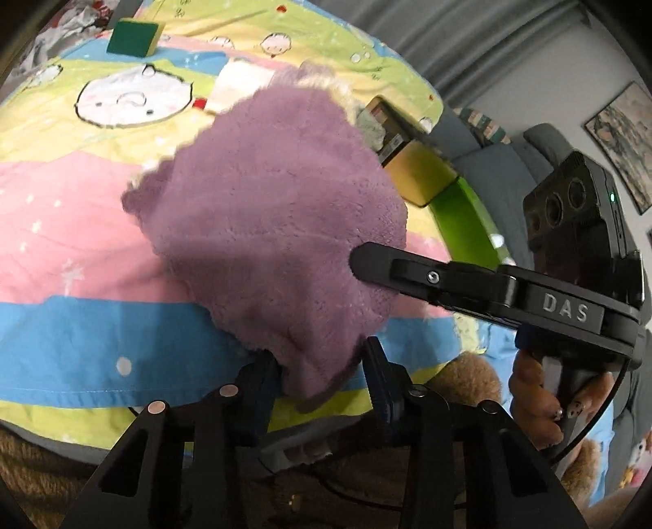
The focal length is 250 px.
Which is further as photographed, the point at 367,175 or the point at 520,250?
the point at 520,250

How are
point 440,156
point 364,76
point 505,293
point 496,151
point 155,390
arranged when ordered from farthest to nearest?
point 496,151
point 364,76
point 440,156
point 155,390
point 505,293

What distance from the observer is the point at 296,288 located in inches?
4.19

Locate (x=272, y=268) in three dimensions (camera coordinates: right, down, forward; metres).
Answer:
(-0.022, -0.004, 0.105)

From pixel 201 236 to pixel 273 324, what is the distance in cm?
5.2

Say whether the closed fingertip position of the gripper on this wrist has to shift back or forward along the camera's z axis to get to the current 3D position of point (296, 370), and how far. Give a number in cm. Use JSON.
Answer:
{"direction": "back", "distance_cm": 2.1}

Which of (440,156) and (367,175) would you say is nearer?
(367,175)

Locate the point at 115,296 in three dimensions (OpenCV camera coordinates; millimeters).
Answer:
(-109, 9, 98)

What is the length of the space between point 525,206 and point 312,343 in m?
0.181

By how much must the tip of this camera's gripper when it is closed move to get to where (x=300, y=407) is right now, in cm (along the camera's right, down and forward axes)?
(-1.3, 4.0, 0.0)

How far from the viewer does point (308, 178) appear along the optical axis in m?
0.107

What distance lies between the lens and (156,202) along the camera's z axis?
11.8cm

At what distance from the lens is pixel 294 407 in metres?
0.134

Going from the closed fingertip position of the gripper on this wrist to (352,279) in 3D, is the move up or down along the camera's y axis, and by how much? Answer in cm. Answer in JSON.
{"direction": "up", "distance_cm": 3.4}

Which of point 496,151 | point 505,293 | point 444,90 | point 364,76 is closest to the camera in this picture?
point 505,293

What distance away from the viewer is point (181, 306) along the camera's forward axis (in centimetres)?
11.8

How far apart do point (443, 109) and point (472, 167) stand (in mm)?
263

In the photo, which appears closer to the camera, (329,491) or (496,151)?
(329,491)

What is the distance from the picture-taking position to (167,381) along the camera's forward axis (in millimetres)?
99

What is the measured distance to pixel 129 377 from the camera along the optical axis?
8.8 centimetres

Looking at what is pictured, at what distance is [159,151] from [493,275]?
0.782ft

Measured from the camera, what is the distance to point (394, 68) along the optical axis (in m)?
0.537

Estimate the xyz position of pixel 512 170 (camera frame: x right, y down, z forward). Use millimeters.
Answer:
(774, -443, 740)

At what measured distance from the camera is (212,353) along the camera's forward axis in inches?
4.63

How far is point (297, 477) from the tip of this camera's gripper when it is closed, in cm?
15.5

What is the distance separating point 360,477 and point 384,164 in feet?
1.168

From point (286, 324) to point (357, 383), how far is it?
3.04 inches
